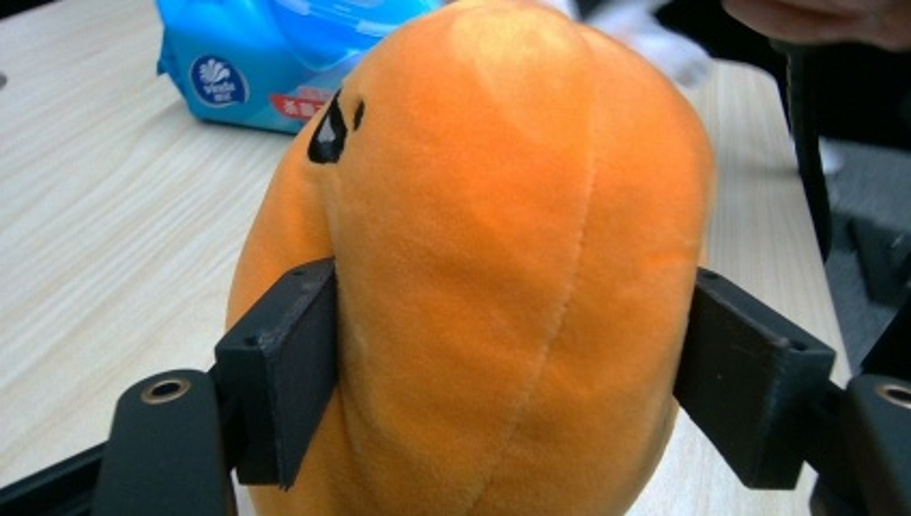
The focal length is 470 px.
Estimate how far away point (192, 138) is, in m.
0.271
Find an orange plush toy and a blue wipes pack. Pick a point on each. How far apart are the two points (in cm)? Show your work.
Orange plush toy: at (495, 177), depth ≈ 6.4 cm
Blue wipes pack: at (256, 59), depth ≈ 23.7 cm
Difference across the image ≈ 14.1 cm
Depth difference = 23.7 - 6.4 = 17.3 cm
Straight-line distance = √(difference across the image² + depth difference²) = √(14.1² + 17.3²) = 22.3 cm
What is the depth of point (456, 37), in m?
0.068
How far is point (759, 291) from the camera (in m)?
0.203
